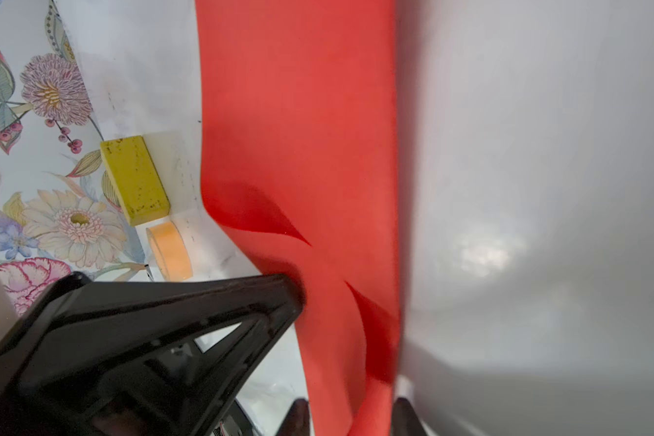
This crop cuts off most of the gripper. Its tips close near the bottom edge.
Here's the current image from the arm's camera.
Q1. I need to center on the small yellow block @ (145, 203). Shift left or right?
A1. left

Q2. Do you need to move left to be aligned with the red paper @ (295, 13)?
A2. Yes.

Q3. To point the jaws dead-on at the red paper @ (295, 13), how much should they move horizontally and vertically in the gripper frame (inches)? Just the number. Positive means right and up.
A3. -0.4, 3.7

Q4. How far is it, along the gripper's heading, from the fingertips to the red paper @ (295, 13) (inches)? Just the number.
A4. 1.0

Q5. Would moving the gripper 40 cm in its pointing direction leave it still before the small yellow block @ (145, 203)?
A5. No.

